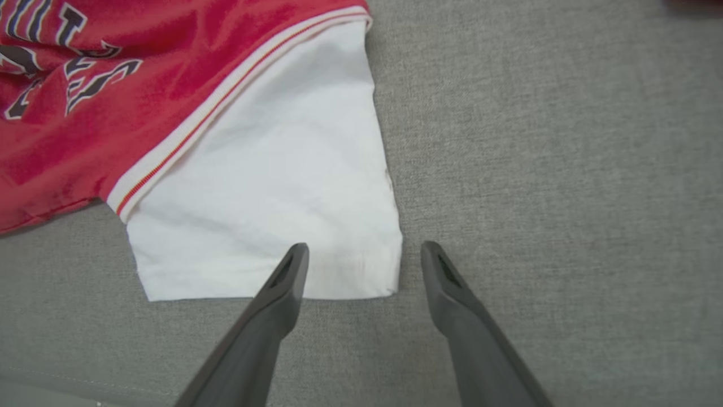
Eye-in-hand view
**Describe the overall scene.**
A red and white shirt with dark lettering outlined in white lies on a grey fabric surface. Its white sleeve is spread out flat, with a striped band where it meets the red part. Two dark gripper fingers reach in from the bottom of the view, and a bit of something dark red shows at the top right corner.

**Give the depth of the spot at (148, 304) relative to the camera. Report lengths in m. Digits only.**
0.141

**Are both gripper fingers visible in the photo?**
Yes, both are visible.

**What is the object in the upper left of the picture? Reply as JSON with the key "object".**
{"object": "shirt"}

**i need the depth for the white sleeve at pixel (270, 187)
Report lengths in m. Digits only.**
0.129

